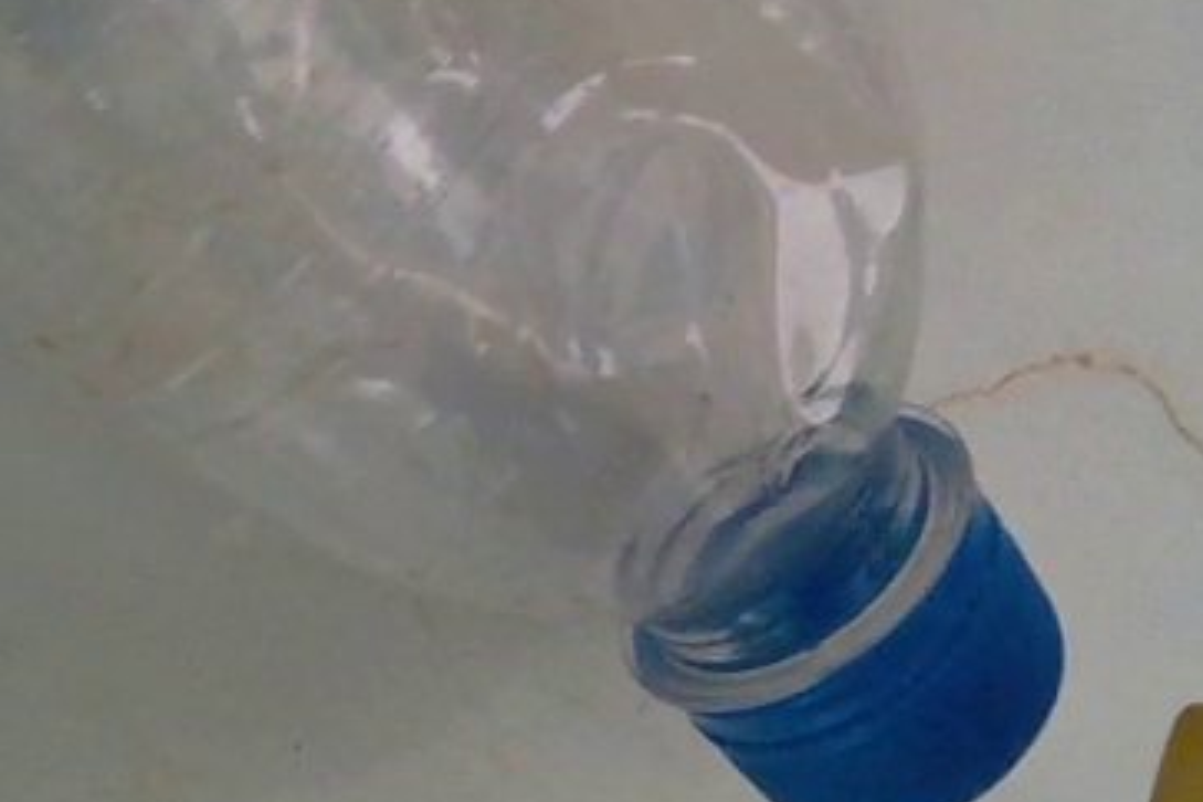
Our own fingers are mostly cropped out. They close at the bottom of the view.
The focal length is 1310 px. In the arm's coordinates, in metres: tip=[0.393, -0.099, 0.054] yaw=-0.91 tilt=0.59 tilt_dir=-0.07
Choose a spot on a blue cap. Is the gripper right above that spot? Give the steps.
Blue cap: pixel (889, 674)
Where the gripper would land: (349, 648)
Gap right in the image ≈ 0.027 m
Gap up in the image ≈ 0.006 m
Image right, in the arm's axes = (cos(yaw), sin(yaw)) = (cos(-0.91), sin(-0.91)) = (0.614, -0.790)
Image up, in the arm's axes = (-sin(yaw), cos(yaw)) = (0.790, 0.614)
Move = gap right × image right + gap up × image up = 0.027 × (0.614, -0.790) + 0.006 × (0.790, 0.614) = (0.021, -0.018) m
New position = tip + move = (0.393, -0.099) + (0.021, -0.018) = (0.414, -0.117) m
Distance to move = √(0.021² + (-0.018)²) = 0.028 m
Lined up (within 0.02 m)? 0.028 ≥ 0.02, so no
